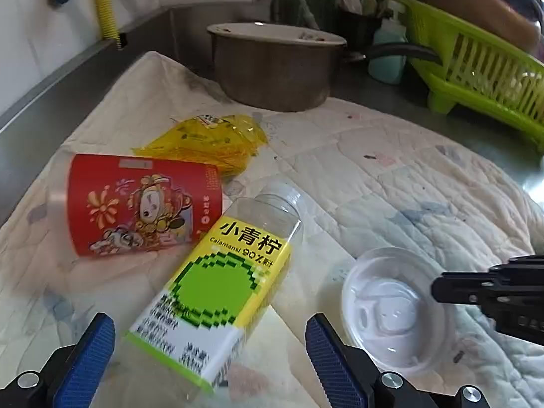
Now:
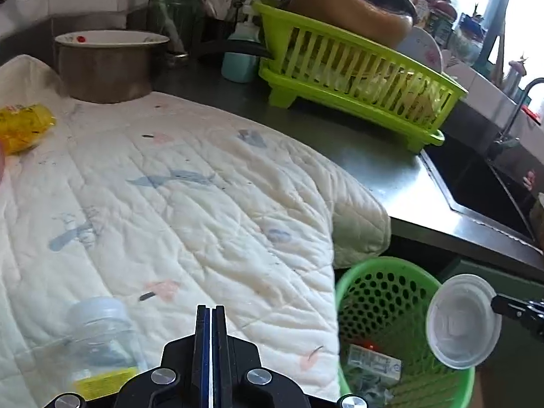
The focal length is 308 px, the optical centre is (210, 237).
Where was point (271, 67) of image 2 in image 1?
[437, 73]
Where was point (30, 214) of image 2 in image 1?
[295, 275]
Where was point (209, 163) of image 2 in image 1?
[439, 190]
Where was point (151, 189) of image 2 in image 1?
[412, 228]
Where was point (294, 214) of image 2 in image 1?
[516, 242]
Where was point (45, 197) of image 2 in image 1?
[300, 247]
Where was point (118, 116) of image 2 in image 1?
[316, 129]
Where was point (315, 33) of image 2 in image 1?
[476, 40]
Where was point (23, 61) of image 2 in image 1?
[154, 59]
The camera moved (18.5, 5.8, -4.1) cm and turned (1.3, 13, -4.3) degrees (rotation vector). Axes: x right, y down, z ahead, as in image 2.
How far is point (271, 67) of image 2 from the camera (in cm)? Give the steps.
In image 1: (437, 73)
Lens distortion: too large to triangulate
Depth by eye ≈ 44.9 cm
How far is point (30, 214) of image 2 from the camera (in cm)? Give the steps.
In image 1: (295, 275)
Lens distortion: too large to triangulate
Depth by eye ≈ 26.4 cm
